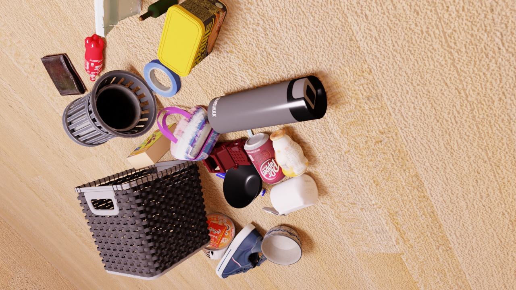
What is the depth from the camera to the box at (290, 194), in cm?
89.8
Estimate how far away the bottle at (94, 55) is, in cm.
92.9
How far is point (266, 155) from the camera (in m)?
0.83
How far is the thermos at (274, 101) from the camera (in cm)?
75.1
